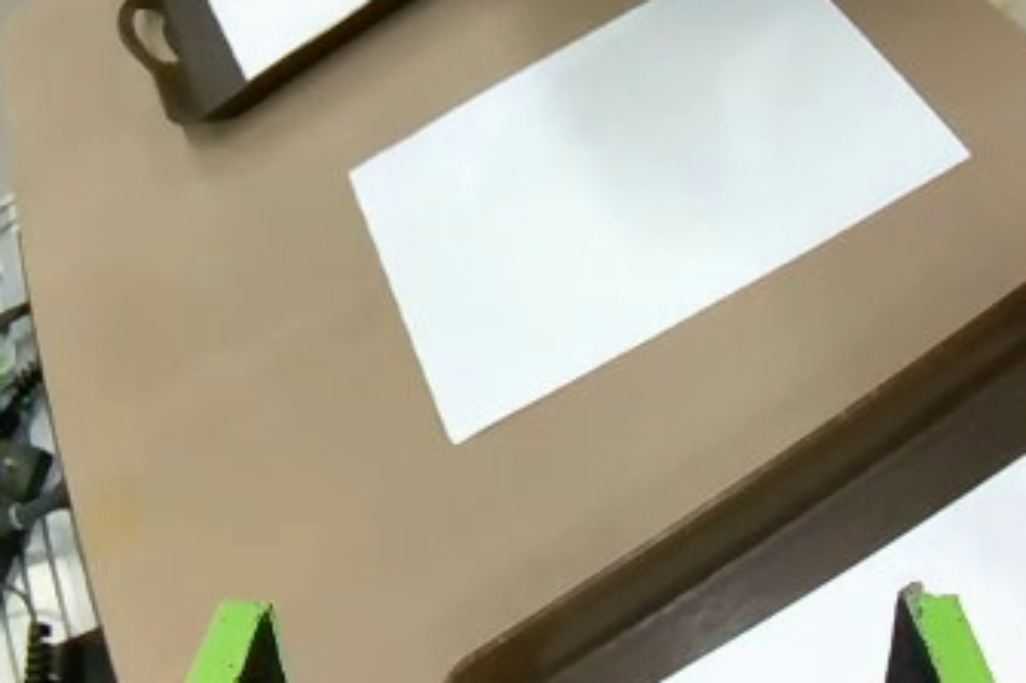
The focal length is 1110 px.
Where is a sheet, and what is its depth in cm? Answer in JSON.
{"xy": [693, 145], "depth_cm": 58.8}
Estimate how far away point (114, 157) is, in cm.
75.6
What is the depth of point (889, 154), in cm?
54.5
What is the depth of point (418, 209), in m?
0.629
